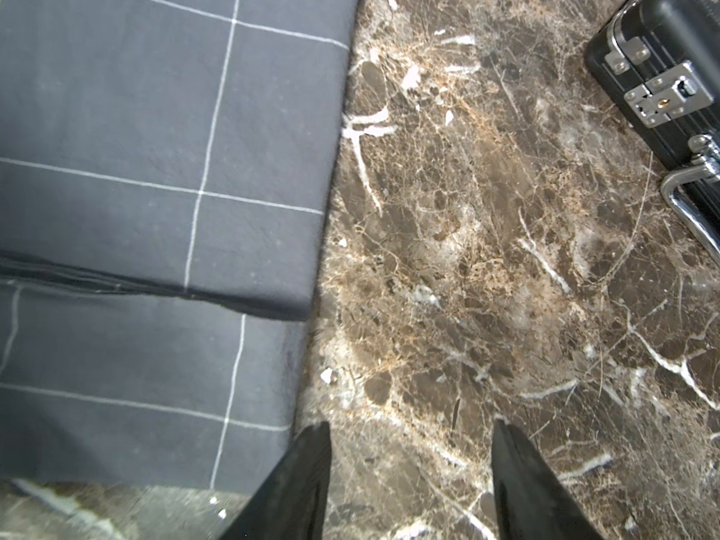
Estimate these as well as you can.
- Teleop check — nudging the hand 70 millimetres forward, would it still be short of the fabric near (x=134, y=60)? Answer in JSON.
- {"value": true}
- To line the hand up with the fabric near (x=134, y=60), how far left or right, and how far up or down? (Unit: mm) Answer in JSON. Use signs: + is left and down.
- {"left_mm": 138, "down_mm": -87}
